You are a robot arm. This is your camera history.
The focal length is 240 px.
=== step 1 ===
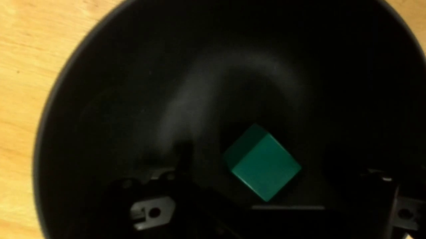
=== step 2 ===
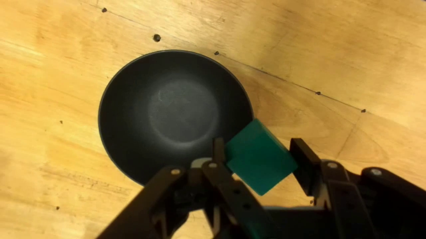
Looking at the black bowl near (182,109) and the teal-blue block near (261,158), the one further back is the black bowl.
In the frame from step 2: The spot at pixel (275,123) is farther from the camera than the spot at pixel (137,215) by 25 centimeters.
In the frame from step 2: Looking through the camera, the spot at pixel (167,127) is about 33 centimeters away.
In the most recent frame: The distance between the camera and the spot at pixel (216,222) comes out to 11 centimeters.
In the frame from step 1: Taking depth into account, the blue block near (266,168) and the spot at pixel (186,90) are 7 centimeters apart.
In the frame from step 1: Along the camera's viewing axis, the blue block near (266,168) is 14 centimeters out.
